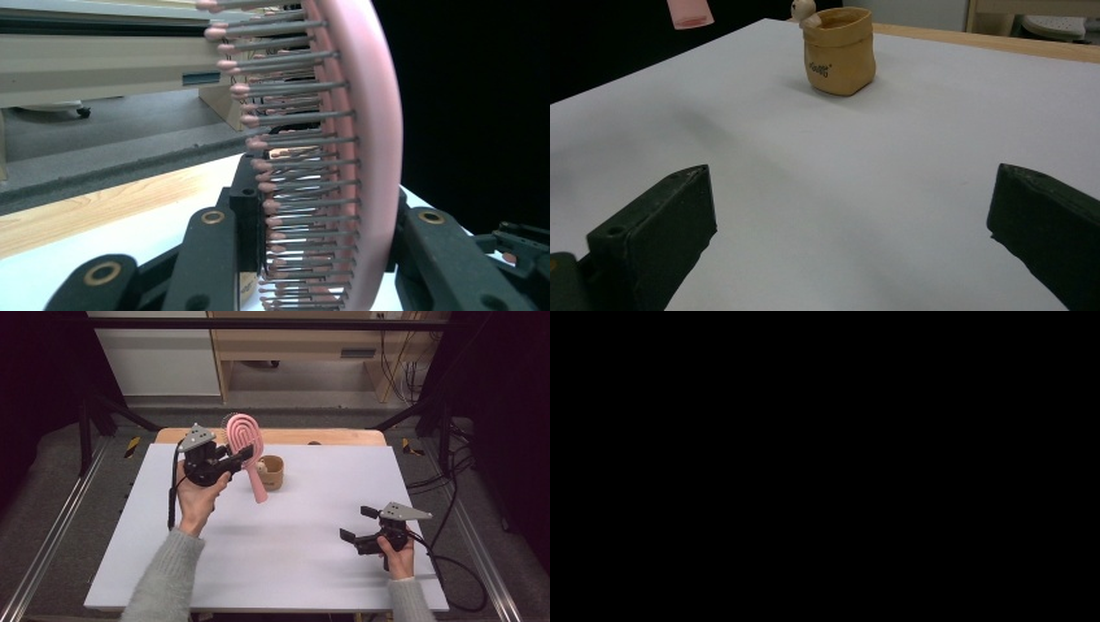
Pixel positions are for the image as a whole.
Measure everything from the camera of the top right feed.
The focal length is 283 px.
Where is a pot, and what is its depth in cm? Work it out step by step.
Pixel: (839, 51)
Opposite edges: (805, 48), (872, 44)
Size in the image = sqrt((872 - 805)^2 + (48 - 44)^2) = 67 px
Actual size: about 7.4 cm
Distance from the camera = focal length * actual size / size in the image = 283 * 7.4 / 67 = 31.3 cm
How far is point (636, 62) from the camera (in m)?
0.738
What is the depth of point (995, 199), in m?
0.087
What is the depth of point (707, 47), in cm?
58.7
